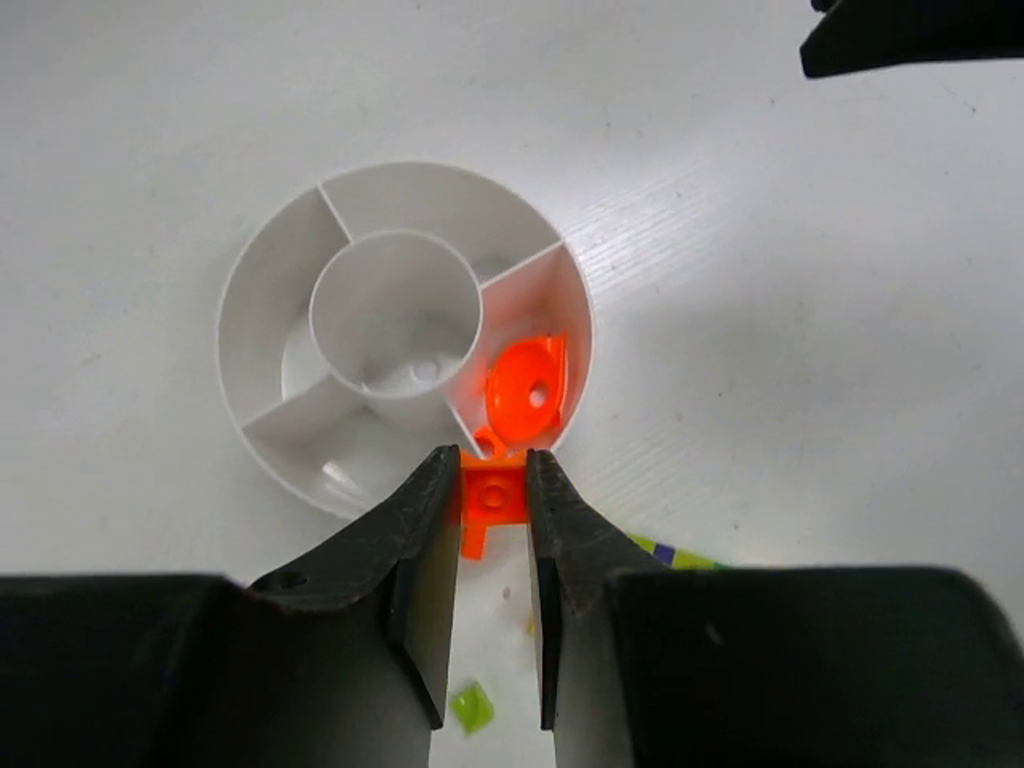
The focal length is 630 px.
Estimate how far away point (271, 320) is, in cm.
26.5
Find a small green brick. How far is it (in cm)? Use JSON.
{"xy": [477, 711], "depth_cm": 29.6}
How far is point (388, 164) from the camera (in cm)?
25.7
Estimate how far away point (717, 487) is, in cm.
33.1
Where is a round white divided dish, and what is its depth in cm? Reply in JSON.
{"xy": [375, 300], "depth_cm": 27.1}
